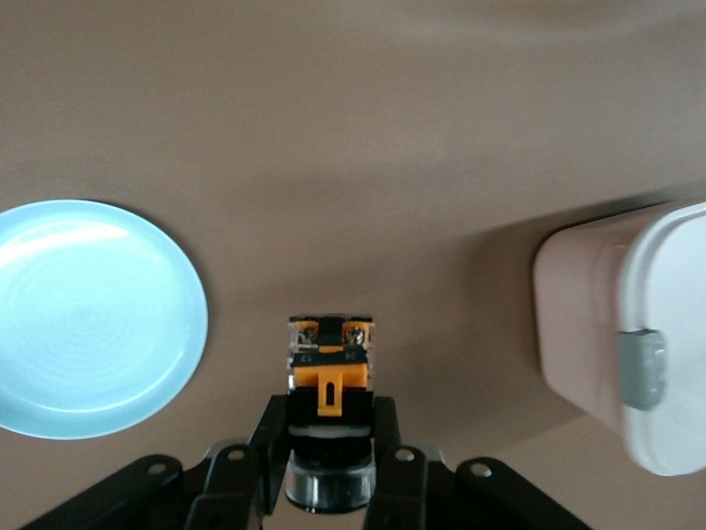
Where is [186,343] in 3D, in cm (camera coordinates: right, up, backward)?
(-14.0, -6.6, -36.4)

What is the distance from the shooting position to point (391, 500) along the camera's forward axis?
9.3cm

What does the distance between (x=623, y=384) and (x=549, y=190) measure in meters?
0.22

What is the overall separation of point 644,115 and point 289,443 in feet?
1.88

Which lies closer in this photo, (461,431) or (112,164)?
(112,164)

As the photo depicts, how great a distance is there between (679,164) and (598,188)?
0.14m

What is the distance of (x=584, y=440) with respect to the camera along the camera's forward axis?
1.792ft

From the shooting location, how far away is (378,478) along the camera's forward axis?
108 mm

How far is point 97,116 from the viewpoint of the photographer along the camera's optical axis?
1.101 feet

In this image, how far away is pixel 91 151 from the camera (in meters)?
0.34

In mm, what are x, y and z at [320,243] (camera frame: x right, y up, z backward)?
(-30, 20, -404)

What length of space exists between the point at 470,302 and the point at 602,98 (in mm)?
278

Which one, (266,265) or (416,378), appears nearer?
(266,265)

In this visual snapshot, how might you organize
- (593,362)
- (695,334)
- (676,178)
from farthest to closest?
(676,178) > (593,362) > (695,334)

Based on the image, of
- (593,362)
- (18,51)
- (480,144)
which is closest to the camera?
(18,51)

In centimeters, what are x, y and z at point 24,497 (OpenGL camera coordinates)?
(-26.5, -18.8, -34.9)

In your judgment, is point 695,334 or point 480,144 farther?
point 480,144

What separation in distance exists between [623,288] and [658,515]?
0.49m

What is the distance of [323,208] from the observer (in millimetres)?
401

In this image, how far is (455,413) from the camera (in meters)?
0.48

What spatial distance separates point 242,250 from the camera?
1.254ft

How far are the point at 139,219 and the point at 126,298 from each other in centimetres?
6.5

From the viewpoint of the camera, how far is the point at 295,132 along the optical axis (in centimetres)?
38.5
